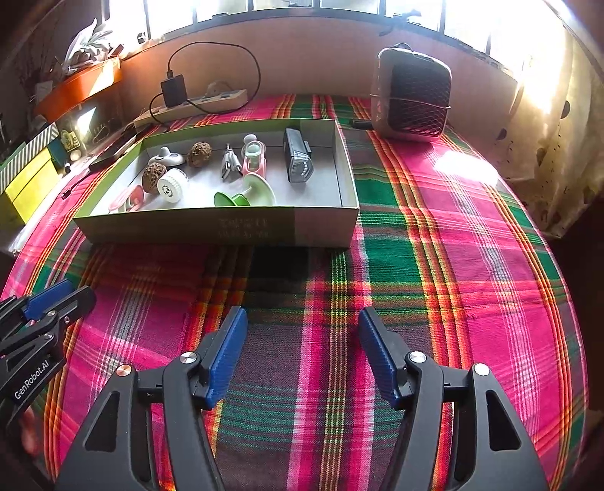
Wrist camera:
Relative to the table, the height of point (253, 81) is 34 millimetres.
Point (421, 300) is 0 millimetres above the table.
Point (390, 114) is 40 millimetres above the table.
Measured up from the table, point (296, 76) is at 41 millimetres.
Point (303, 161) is 24 millimetres above the table.
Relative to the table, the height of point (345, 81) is 36 millimetres.
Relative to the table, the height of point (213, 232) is 16 millimetres.
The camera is 121 millimetres above the table.
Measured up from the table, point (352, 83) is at 32 millimetres.
